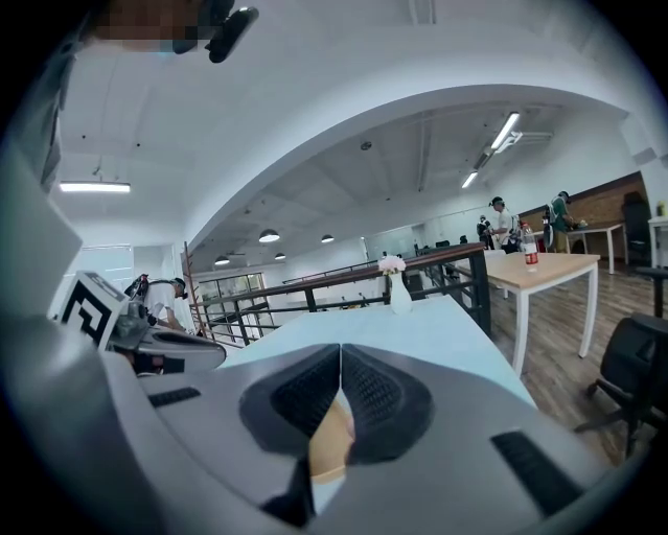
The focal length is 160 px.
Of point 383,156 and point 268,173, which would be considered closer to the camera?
point 268,173

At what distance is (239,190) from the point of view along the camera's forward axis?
153.3cm

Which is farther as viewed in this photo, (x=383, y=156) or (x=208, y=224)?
(x=383, y=156)

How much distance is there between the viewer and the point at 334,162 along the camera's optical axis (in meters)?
3.455

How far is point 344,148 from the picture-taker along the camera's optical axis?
3.029 m

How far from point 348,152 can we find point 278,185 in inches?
79.02

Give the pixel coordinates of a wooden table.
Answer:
(544, 272)

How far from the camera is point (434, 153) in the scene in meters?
3.083

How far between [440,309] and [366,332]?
0.356 metres

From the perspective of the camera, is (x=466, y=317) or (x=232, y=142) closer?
(x=466, y=317)

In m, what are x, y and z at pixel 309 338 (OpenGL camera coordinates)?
(-0.115, -0.333, -0.706)

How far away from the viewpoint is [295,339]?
0.726 m

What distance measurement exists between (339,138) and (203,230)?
8.040 feet

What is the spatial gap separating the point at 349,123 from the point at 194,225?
9.641 feet

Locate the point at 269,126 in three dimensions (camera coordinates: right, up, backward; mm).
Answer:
(-724, 1535, -1324)

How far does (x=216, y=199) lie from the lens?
5.965 ft

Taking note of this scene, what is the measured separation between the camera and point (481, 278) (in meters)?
0.739

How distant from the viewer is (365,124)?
3.277 ft
